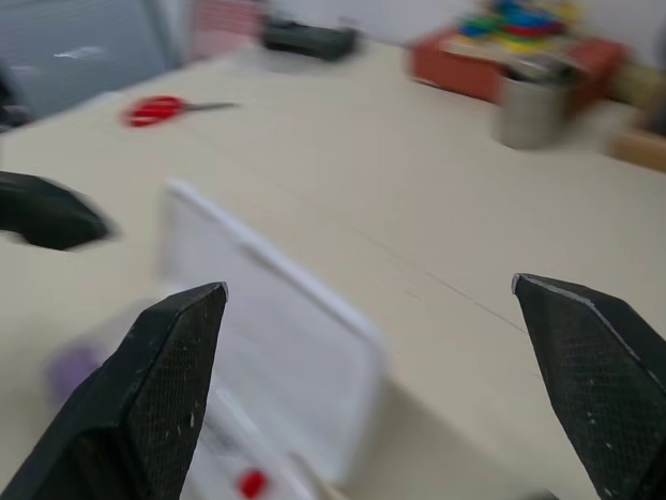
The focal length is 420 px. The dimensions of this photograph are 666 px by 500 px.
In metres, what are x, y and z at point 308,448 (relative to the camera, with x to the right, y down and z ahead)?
(-0.012, 0.095, 0.202)

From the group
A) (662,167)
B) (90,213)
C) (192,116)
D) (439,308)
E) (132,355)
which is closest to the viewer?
(132,355)

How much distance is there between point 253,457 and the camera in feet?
0.67

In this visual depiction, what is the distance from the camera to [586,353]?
74 mm

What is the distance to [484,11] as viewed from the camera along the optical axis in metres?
0.48

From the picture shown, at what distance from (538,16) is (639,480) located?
1.779 ft

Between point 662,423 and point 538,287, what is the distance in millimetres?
37

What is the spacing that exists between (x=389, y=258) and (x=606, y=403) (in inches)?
9.30

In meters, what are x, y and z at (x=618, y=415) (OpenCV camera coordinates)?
(0.045, 0.026, 0.066)

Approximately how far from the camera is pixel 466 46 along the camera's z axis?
458mm

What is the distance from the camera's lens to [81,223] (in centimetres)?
15.9

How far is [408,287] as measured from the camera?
0.927ft

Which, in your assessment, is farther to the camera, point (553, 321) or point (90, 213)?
point (90, 213)

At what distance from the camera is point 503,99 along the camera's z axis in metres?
0.40

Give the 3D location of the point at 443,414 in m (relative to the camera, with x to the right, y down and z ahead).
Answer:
(0.054, 0.080, 0.204)

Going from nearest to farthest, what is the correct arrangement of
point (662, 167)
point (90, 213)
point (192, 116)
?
1. point (90, 213)
2. point (662, 167)
3. point (192, 116)

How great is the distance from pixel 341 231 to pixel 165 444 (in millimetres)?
268

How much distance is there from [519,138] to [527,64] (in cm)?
8.5

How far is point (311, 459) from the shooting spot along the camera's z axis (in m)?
0.20

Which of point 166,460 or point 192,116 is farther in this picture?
point 192,116

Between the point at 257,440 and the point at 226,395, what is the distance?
0.03 meters

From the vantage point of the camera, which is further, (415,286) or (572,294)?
(415,286)

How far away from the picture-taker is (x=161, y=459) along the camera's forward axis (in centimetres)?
6.5
